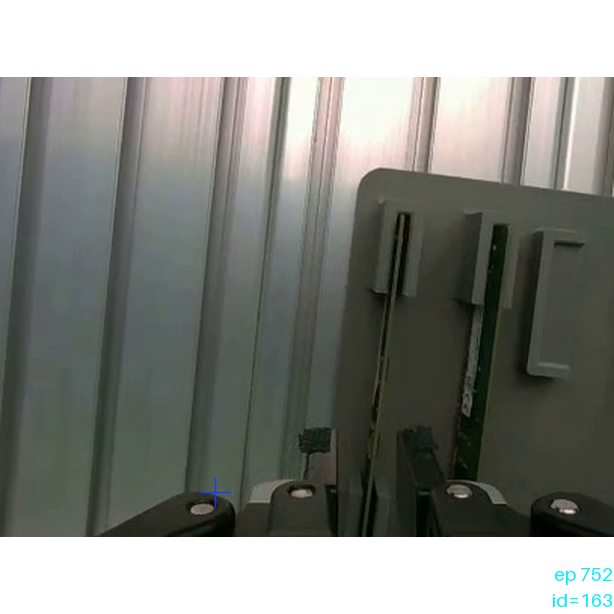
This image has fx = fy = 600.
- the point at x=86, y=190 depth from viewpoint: 24.6 centimeters.
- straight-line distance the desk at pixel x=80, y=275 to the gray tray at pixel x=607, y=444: 22.8 centimeters.
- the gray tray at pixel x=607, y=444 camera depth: 24.1 centimeters.
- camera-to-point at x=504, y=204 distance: 23.5 centimeters.
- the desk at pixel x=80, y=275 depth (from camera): 24.9 centimeters.
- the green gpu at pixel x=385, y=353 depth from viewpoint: 22.5 centimeters.
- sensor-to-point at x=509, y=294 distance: 21.6 centimeters.
